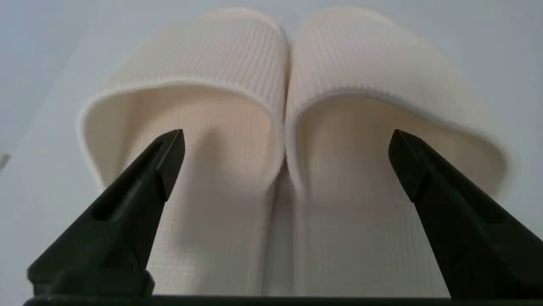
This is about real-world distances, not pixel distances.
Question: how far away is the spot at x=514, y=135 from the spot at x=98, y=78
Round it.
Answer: Around 31 centimetres.

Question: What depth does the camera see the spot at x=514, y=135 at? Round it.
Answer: Around 18 centimetres.

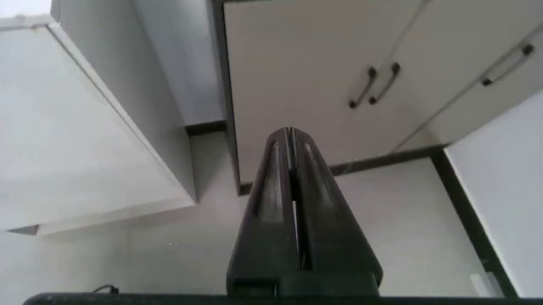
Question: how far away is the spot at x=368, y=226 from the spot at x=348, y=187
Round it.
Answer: Around 19 centimetres.

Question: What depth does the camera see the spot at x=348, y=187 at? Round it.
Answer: Around 126 centimetres.

